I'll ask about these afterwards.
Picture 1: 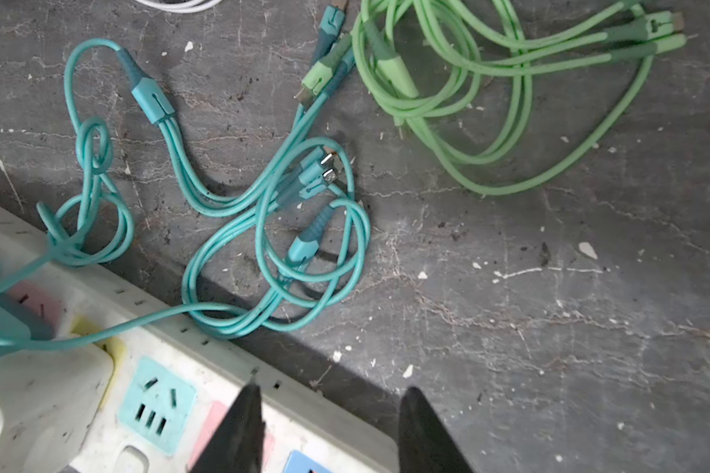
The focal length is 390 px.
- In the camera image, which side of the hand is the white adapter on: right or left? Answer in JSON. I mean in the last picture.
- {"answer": "left"}
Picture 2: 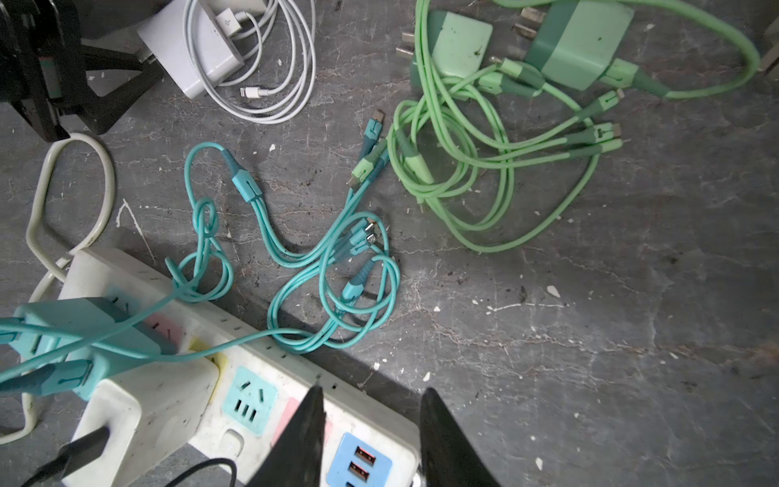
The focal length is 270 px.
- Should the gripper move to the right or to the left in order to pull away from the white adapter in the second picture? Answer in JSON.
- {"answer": "right"}
